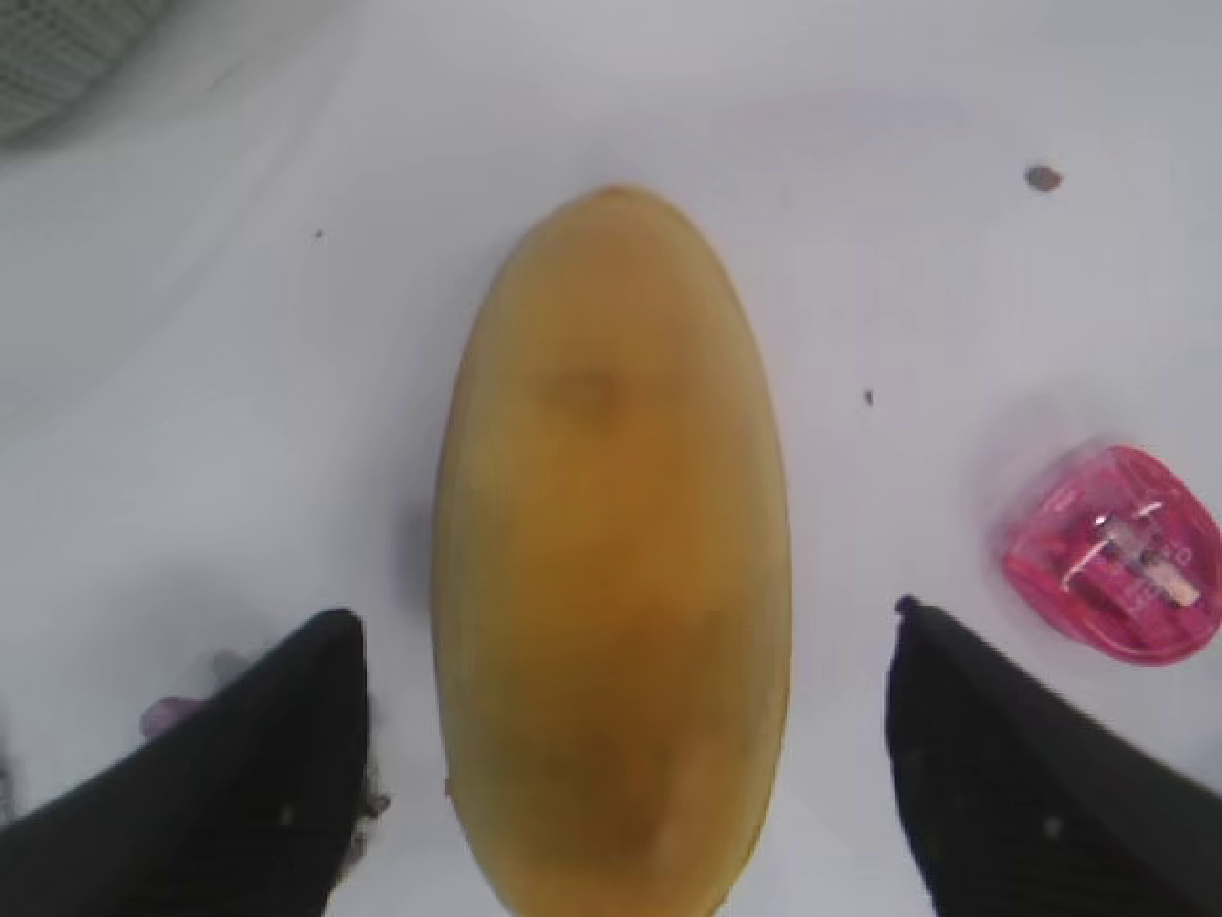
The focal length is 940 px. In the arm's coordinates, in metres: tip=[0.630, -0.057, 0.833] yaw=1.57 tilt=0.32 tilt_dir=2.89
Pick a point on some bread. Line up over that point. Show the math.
Bread: at (611, 554)
Going straight down, the gripper lands at: (623, 654)
Offset right in the picture ≈ -0.002 m
Offset up in the picture ≈ 0.013 m
Picture right, in the arm's axes = (cos(yaw), sin(yaw)) = (cos(1.57), sin(1.57)) = (0.001, 1.000)
Picture up, in the arm's axes = (-sin(yaw), cos(yaw)) = (-1.000, 0.001)
Move = offset right × picture right + offset up × picture up = -0.002 × (0.001, 1.000) + 0.013 × (-1.000, 0.001) = (-0.013, -0.002) m
Target = tip + move = (0.630, -0.057) + (-0.013, -0.002) = (0.617, -0.059) m
Distance to move = √((-0.013)² + (-0.002)²) = 0.013 m
Lined up before the move (within 0.02 m)? 0.013 < 0.02, so yes
